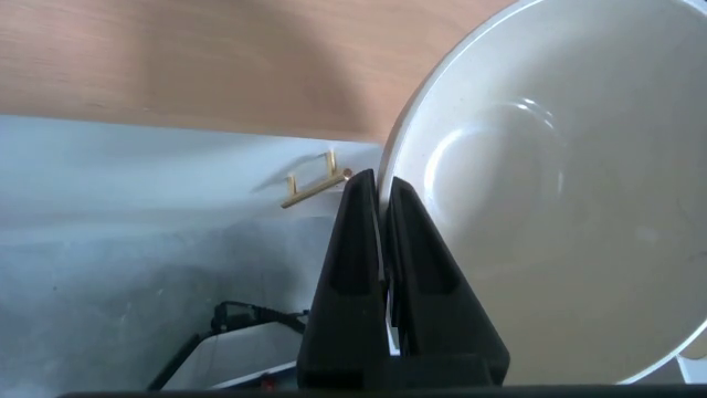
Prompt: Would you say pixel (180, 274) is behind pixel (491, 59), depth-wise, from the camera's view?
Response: Yes

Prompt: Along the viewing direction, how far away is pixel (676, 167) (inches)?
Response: 5.8 inches

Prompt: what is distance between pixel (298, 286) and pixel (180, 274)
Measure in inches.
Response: 12.0 inches

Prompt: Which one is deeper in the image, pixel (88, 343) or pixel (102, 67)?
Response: Pixel (88, 343)

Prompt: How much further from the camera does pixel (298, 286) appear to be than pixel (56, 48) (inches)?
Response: 33.7 inches

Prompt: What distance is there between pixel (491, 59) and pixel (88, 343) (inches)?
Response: 35.5 inches

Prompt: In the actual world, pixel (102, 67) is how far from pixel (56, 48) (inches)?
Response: 0.6 inches

